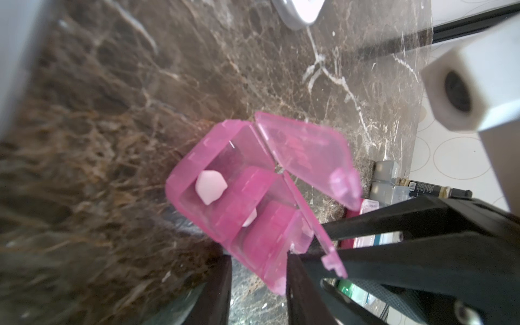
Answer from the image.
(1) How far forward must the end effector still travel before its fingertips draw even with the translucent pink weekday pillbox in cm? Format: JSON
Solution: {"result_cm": 0.8}
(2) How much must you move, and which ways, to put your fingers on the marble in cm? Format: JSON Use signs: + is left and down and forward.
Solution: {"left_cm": 3.9, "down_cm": -8.6, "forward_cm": 0.8}
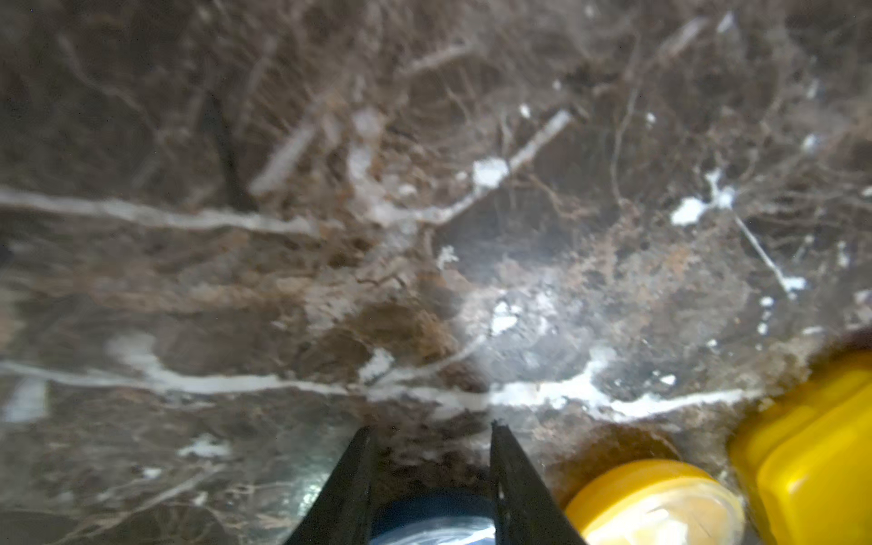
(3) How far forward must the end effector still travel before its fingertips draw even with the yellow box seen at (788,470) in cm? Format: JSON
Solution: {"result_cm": 0.6}
